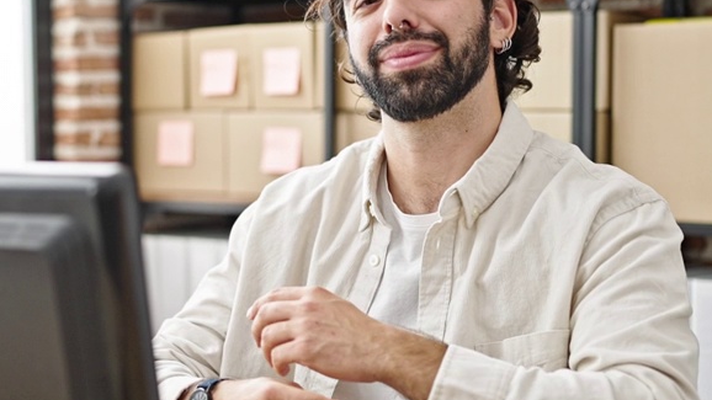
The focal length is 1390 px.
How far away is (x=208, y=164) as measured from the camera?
3.41m

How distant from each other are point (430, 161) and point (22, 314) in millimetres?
976

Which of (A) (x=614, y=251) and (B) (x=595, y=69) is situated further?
(B) (x=595, y=69)

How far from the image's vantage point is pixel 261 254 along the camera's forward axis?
1878 millimetres

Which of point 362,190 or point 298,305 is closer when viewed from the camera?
point 298,305

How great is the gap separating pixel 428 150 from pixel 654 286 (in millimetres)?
412

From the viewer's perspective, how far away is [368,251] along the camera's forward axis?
6.00 ft

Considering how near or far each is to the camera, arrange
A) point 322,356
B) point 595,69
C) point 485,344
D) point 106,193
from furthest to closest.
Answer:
point 595,69, point 485,344, point 322,356, point 106,193

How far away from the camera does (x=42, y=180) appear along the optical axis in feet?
3.11

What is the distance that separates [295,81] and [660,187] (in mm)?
908

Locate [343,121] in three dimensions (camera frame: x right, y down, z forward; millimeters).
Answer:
(-31, -183, 3235)

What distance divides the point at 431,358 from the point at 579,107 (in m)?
1.60

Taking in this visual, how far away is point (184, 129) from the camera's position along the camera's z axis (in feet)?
11.3

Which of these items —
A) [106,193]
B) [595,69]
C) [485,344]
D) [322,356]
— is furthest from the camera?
[595,69]

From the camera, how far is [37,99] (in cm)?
353

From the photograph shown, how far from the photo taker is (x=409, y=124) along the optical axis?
187 cm

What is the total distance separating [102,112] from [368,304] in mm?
1923

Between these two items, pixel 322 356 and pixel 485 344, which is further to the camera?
pixel 485 344

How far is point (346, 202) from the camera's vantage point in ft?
6.20

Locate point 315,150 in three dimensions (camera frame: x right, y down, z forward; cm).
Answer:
(-9, -12, 326)

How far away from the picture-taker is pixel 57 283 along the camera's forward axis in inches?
37.0

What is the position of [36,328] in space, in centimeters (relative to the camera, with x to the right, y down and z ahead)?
(-22, 9, 96)

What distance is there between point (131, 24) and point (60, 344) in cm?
272
